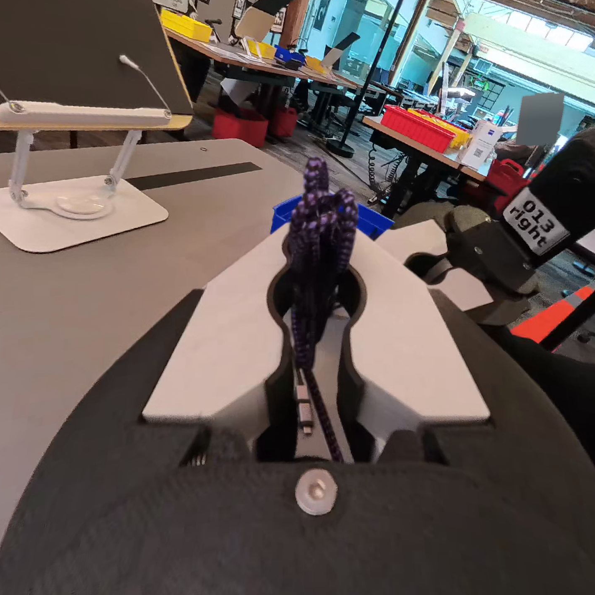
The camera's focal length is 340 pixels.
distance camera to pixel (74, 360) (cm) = 38
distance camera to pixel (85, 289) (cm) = 44
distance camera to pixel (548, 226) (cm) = 20
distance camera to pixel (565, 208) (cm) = 19
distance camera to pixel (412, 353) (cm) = 8
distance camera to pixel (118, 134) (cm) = 241
